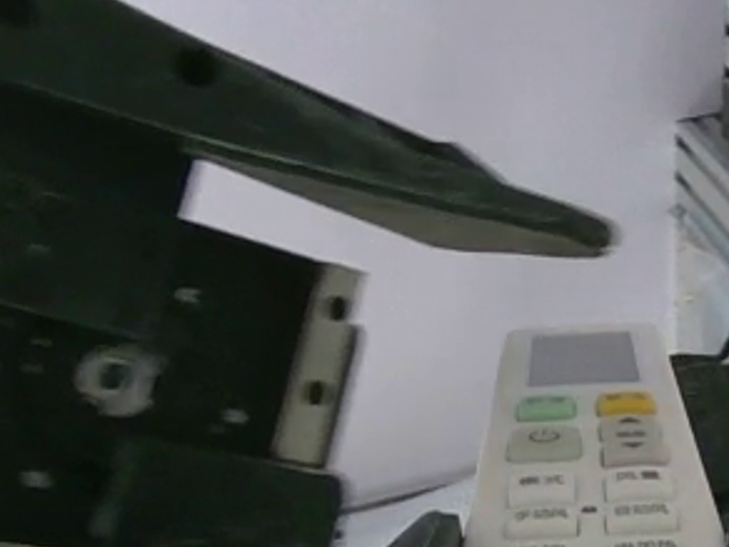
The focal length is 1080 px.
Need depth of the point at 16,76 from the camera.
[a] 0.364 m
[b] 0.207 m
b
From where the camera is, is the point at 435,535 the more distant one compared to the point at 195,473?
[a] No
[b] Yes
a
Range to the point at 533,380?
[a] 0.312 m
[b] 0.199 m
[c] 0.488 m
b
